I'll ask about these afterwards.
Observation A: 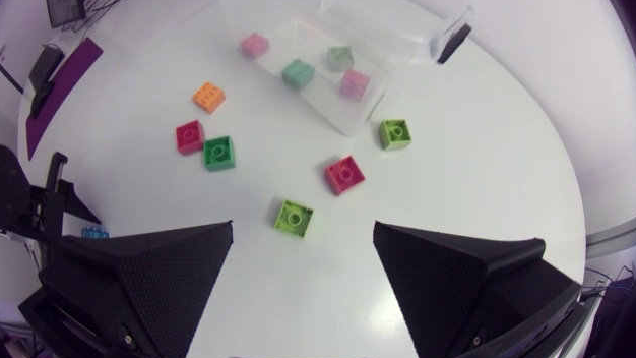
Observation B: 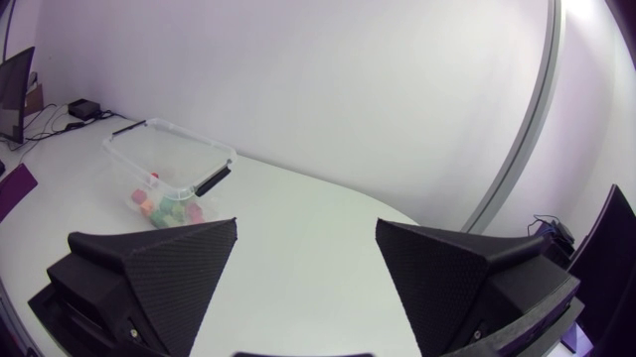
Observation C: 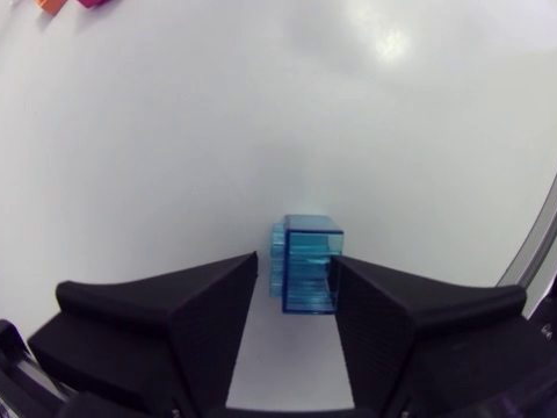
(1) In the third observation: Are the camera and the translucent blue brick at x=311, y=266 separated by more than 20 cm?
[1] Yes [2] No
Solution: [2]
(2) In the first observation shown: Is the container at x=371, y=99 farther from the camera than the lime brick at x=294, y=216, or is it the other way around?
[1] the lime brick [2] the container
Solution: [1]
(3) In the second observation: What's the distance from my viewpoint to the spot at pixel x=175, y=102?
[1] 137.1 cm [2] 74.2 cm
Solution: [2]
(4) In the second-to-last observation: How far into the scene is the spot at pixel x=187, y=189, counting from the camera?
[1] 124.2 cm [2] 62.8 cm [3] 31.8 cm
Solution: [3]
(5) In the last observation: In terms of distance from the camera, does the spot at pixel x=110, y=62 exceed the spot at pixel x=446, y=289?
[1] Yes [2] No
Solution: [1]
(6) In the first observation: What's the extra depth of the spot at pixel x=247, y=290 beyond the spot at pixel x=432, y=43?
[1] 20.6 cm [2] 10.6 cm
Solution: [2]
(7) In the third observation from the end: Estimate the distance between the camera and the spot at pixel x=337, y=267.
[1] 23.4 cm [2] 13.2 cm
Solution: [1]
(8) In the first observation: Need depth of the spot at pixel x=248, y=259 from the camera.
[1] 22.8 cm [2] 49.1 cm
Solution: [1]
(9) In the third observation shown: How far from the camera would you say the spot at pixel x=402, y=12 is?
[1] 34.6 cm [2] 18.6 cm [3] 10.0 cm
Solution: [3]
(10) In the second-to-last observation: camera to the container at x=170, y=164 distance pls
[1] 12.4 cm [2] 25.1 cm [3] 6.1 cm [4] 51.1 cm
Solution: [4]
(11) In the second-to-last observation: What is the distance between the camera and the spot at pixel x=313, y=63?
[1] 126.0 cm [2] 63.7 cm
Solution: [2]
